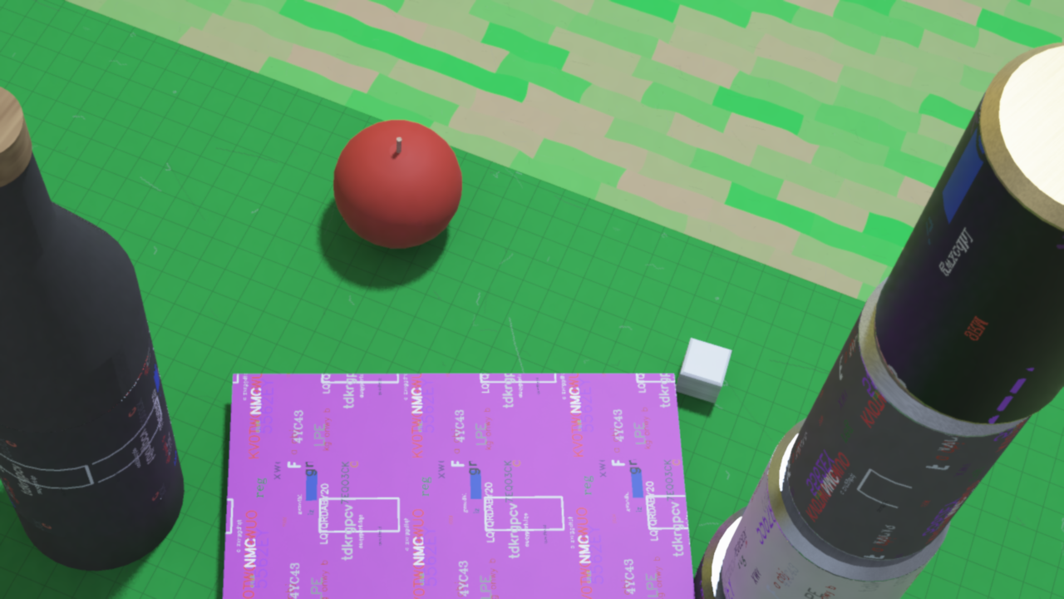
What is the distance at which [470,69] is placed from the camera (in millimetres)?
1890

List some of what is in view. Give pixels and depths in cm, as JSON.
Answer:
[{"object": "cube", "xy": [703, 370], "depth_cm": 84.3}]

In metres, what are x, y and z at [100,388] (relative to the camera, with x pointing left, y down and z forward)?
(0.161, 0.033, 0.650)

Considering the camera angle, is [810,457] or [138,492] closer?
[810,457]

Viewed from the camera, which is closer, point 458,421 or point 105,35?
point 458,421

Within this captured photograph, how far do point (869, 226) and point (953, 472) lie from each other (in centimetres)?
126.7

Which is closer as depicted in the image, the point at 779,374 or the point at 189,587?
the point at 189,587

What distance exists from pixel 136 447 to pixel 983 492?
407 millimetres

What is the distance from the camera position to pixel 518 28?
1922 mm

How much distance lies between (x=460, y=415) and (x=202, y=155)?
20.6cm

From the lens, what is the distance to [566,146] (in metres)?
1.851

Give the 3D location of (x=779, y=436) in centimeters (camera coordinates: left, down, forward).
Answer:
(-12.1, 6.7, 85.3)

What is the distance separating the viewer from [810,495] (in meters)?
0.655

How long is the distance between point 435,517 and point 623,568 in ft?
0.292

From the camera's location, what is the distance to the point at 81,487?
70.9cm

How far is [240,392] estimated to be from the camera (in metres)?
0.820

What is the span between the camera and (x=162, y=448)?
2.432 ft

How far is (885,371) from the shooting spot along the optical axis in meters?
0.570
